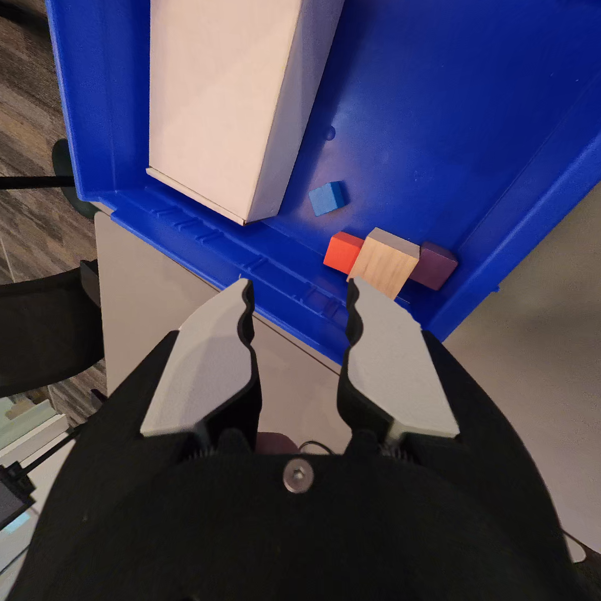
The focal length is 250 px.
Relative to the camera, the red cube seen at column 344, row 252 sits at a depth of 20.4 centimetres.
From where the picture was taken, the shut white mailer box seen at column 227, row 107 is about 16.7 centimetres away.
Between the blue bin seen at column 439, row 130 and the grey table seen at column 146, row 286, the one closer to the camera is the blue bin.
Looking through the camera, the larger natural wood cube seen at column 385, row 260 is about 18.0 centimetres away.
Seen from the camera, of point column 122, row 321 and the small blue cube seen at column 326, row 202 the further one is point column 122, row 321.
The purple cube seen at column 434, row 265 is at a depth of 18.0 centimetres.
